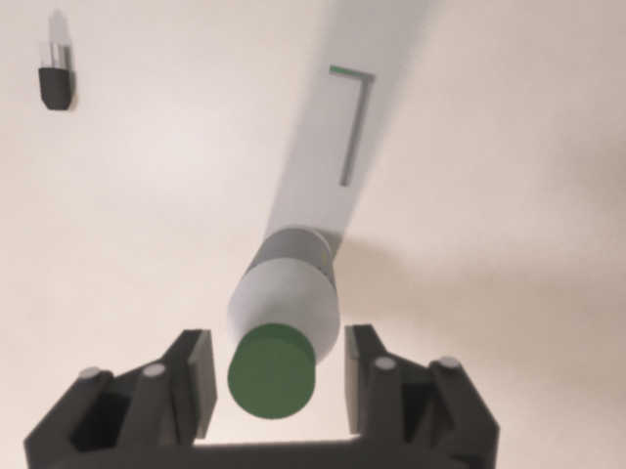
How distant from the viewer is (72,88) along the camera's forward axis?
0.906ft

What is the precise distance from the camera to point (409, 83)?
0.898 feet

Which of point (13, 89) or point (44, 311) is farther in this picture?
point (44, 311)

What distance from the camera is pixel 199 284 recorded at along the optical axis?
0.30m

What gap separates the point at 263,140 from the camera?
11.08 inches

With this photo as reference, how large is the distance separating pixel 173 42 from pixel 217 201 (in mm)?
106

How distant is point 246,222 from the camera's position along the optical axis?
29.2 cm

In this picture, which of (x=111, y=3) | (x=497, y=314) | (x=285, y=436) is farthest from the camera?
(x=285, y=436)

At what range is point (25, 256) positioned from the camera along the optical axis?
11.75 inches

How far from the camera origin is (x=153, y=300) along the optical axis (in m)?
0.30

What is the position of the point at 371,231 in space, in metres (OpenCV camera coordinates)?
(0.041, -0.002, 0.293)

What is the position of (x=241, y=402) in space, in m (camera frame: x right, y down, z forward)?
(-0.024, 0.057, 0.143)

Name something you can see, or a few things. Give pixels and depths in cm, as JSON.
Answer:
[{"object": "bottle", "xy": [282, 318], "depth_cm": 15.8}, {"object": "hex key", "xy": [357, 115], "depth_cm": 27.3}, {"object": "plug", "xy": [54, 77], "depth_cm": 26.2}]

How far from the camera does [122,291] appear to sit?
30.3cm

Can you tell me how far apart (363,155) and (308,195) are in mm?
46

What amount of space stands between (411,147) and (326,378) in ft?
0.59

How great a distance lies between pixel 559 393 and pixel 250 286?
0.27 meters

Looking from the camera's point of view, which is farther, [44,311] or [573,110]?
[44,311]
